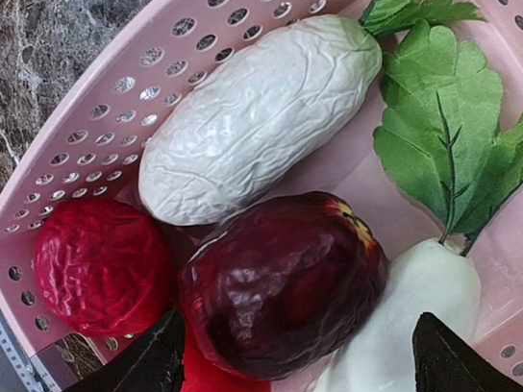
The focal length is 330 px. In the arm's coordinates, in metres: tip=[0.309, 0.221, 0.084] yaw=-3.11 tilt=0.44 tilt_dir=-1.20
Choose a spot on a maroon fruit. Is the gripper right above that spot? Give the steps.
Maroon fruit: at (284, 281)
Where the gripper would land: (303, 323)
Offset right in the picture ≈ -0.007 m
Offset up in the picture ≈ 0.015 m
Picture right, in the arm's axes = (cos(yaw), sin(yaw)) = (cos(-3.11), sin(-3.11)) = (-1.000, -0.032)
Picture up, in the arm's axes = (-sin(yaw), cos(yaw)) = (0.032, -1.000)
Move = offset right × picture right + offset up × picture up = -0.007 × (-1.000, -0.032) + 0.015 × (0.032, -1.000) = (0.007, -0.015) m
Target = tip + move = (0.309, 0.221) + (0.007, -0.015) = (0.316, 0.206) m
Length of the move = √(0.007² + (-0.015)²) = 0.017 m
Lined up (within 0.02 m)? 0.017 < 0.02, so yes
